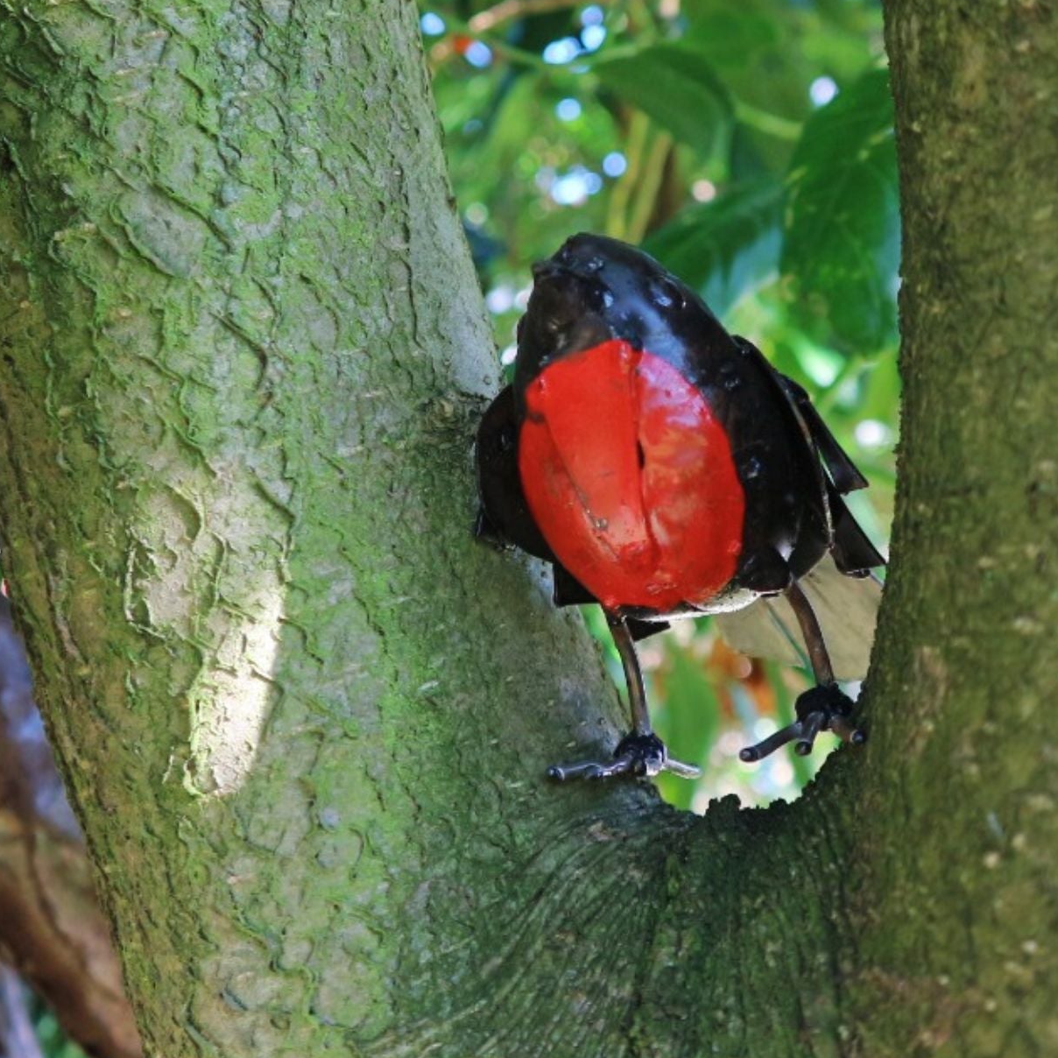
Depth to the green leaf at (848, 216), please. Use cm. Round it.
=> 92 cm.
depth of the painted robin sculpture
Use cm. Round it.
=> 69 cm.
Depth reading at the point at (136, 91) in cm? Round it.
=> 67 cm.
